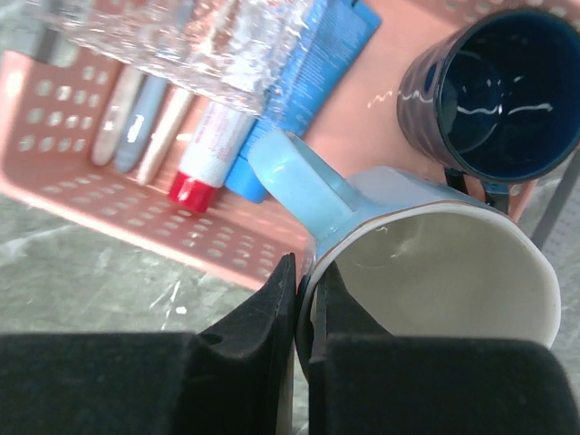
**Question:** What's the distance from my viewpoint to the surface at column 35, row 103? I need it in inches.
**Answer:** 8.0

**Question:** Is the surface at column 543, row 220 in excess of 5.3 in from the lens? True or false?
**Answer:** True

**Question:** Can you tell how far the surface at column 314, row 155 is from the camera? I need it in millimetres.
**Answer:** 130

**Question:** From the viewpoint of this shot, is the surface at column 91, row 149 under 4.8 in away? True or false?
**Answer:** False

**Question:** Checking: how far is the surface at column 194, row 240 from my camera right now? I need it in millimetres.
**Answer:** 227

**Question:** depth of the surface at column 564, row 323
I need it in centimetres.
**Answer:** 31.2

